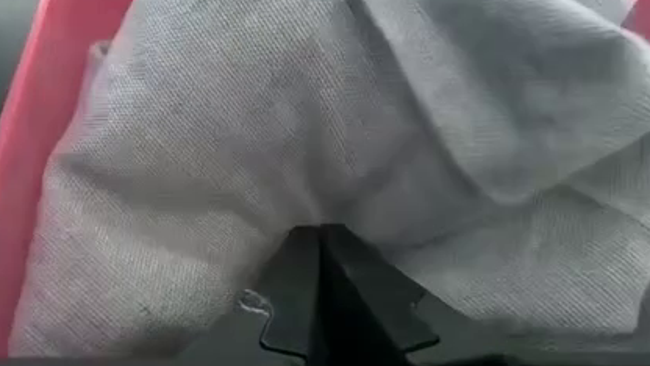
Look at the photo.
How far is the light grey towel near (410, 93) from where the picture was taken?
9.6 cm

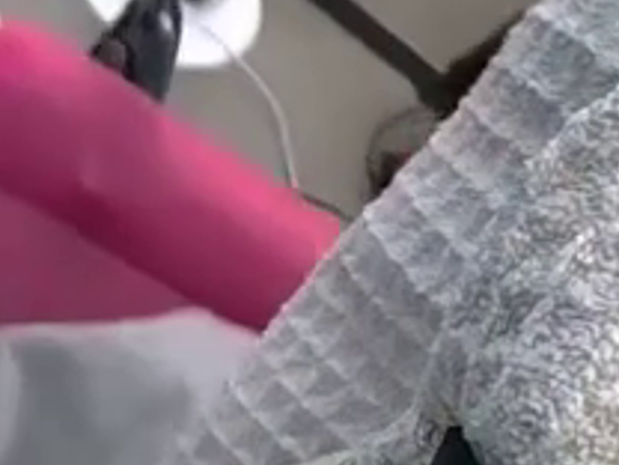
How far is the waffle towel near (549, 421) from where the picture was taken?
7.8 cm

